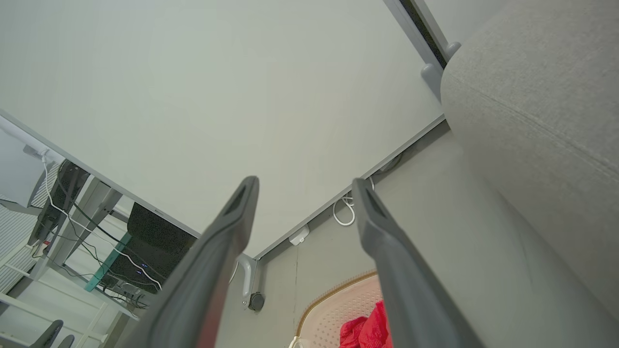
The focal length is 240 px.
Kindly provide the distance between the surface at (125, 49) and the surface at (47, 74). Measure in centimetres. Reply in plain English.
Measured in 3D, the distance from the surface at (125, 49) to the surface at (47, 74) is 24.4 centimetres.
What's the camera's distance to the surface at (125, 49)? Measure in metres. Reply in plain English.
In this image, the depth of the surface at (125, 49) is roughly 0.580 metres.
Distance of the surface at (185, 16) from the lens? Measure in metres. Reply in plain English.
In camera coordinates, the surface at (185, 16) has a depth of 0.549 metres.
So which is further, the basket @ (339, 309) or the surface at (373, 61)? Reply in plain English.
Of the basket @ (339, 309) and the surface at (373, 61), the one sitting further away is the surface at (373, 61).
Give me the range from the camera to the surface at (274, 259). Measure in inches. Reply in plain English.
In camera coordinates, the surface at (274, 259) has a depth of 41.2 inches.
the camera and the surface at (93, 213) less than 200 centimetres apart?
Yes
